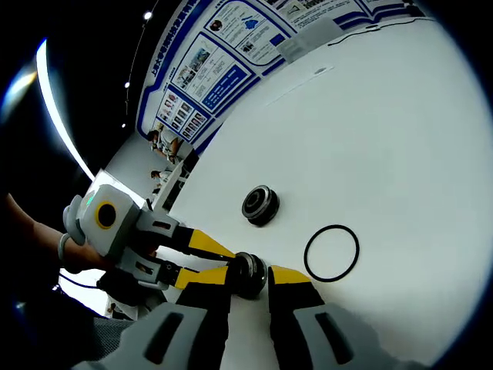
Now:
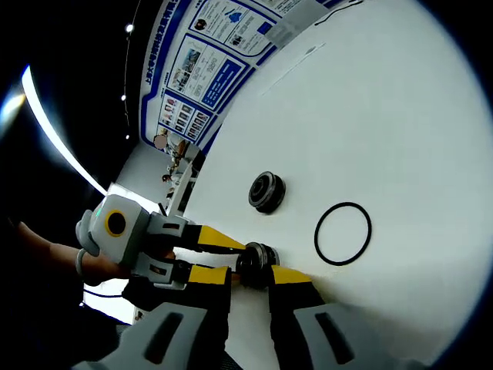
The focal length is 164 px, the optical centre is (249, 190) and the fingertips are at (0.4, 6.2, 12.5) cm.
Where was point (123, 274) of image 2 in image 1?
[105, 266]
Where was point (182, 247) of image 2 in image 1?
[170, 247]
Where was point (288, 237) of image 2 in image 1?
[278, 250]
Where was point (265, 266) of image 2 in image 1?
[255, 275]
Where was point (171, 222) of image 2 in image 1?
[162, 221]
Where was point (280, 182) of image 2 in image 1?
[275, 197]
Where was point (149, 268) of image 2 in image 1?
[135, 265]
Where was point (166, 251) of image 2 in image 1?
[151, 249]
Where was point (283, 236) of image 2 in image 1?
[273, 249]
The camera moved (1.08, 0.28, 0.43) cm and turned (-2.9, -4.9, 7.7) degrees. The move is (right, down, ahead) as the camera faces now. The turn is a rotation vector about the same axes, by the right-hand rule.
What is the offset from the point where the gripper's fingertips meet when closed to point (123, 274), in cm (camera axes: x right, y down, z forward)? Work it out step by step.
In image 1: (105, 266)
Lens distortion: too large to triangulate
Depth ≈ 13.9 cm
Right of the camera ≈ -15.9 cm
Down from the camera ≈ 10.6 cm
From the fingertips = (right, down, depth) - fingertips = (-15.9, 10.6, 13.9) - (0.4, 6.2, 12.5) = (-16.3, 4.4, 1.4) cm
Between the fingers? no
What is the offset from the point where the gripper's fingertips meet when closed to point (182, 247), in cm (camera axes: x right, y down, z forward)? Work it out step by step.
In image 1: (170, 247)
Lens distortion: too large to triangulate
Depth ≈ 16.2 cm
Right of the camera ≈ -7.3 cm
Down from the camera ≈ 6.2 cm
From the fingertips = (right, down, depth) - fingertips = (-7.3, 6.2, 16.2) - (0.4, 6.2, 12.5) = (-7.7, 0.0, 3.7) cm
Between the fingers? no
